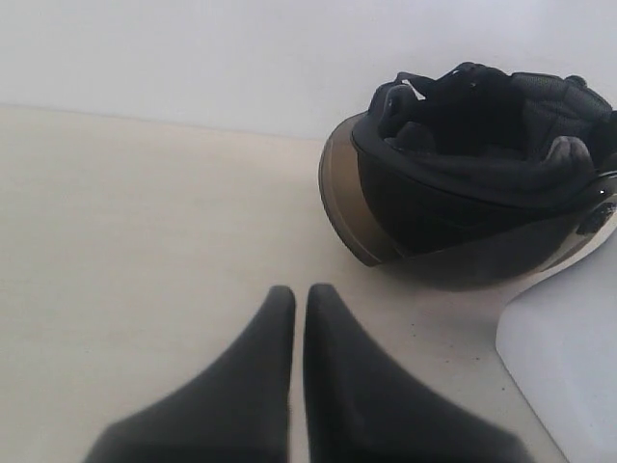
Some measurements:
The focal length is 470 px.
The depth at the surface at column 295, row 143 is 26 in.
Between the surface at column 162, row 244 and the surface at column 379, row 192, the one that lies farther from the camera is the surface at column 162, row 244.
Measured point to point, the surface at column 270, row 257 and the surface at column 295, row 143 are 10 in apart.
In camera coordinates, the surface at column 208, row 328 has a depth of 14 in.
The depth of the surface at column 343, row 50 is 24 in.
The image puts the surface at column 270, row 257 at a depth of 18 in.
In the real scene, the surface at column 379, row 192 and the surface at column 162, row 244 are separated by 9 in, point to point.
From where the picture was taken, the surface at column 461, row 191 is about 12 in away.
